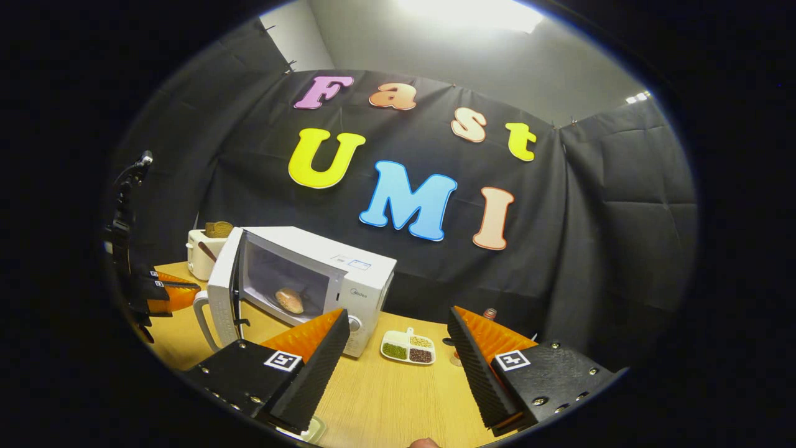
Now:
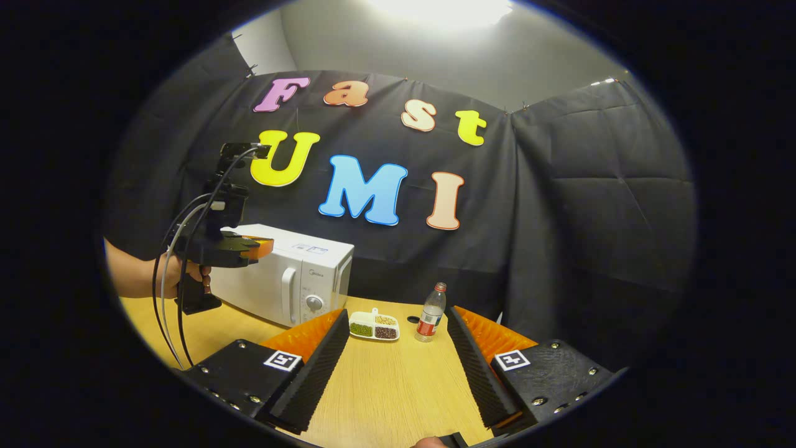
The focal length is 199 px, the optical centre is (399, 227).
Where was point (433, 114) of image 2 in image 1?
[483, 125]
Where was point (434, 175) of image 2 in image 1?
[484, 190]
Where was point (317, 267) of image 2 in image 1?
[360, 286]
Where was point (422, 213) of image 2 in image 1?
[469, 230]
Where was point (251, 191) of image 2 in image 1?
[288, 191]
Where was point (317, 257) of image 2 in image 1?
[360, 273]
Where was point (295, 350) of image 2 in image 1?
on the gripper
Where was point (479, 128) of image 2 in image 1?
[529, 142]
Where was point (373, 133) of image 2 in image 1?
[421, 140]
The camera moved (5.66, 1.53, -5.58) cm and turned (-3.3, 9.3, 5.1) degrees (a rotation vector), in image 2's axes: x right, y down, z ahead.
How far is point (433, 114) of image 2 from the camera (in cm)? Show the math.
In image 1: (483, 125)
Lens distortion: too large to triangulate
Depth ≈ 89.2 cm
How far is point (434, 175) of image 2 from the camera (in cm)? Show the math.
In image 1: (484, 190)
Lens distortion: too large to triangulate
Depth ≈ 87.8 cm
